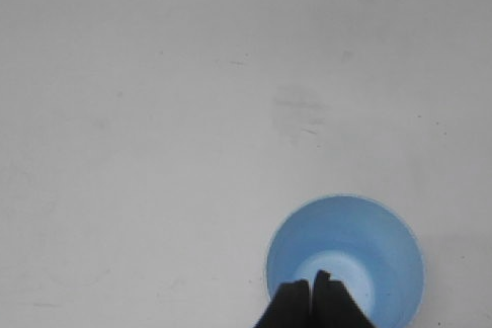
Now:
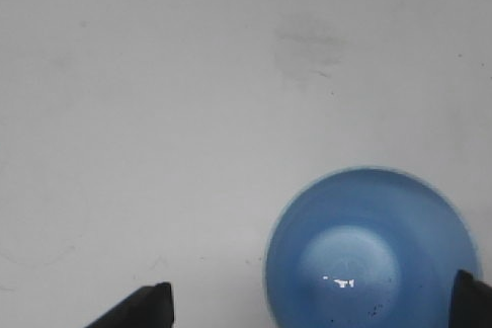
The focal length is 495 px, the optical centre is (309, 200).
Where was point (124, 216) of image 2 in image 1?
[149, 245]
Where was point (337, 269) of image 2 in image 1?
hidden
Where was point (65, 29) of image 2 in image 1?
[105, 99]
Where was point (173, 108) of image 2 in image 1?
[190, 159]
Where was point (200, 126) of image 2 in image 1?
[212, 173]
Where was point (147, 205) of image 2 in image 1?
[168, 236]
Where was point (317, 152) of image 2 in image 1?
[306, 192]
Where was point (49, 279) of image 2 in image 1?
[87, 298]
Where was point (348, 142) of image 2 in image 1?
[331, 184]
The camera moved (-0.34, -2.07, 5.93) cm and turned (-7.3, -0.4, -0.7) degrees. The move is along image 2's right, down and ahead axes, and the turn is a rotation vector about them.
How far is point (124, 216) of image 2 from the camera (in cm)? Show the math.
In image 1: (149, 245)
Lens distortion: small
Without the rotation = (149, 245) rotated by (7.3, 0.4, 0.7) degrees = (153, 180)
Disparity in y = 180 - 216 = -36 px
Pixels from centre = 180 - 200 = -20 px
Depth = (focal length × move down - pixels from centre × move ahead) / disparity = (495 × (-2.07) - (-20) × 5.93) / (-36) = (-1024.65 - (-118.6)) / (-36) = -906.05 / (-36) = 25.2 cm
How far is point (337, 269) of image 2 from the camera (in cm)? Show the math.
In image 1: hidden, so can't triangulate
Estimated depth ≈ 24.7 cm
